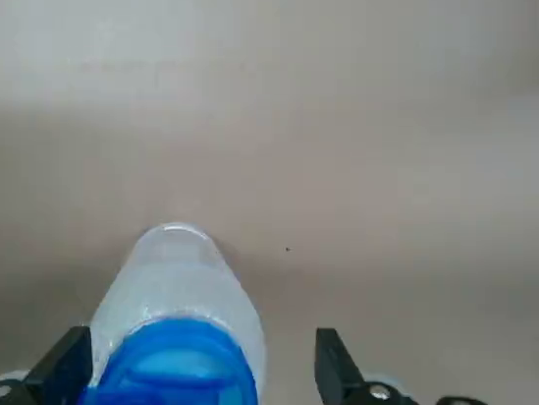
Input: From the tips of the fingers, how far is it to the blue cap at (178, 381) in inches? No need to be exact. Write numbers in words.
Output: One inch.
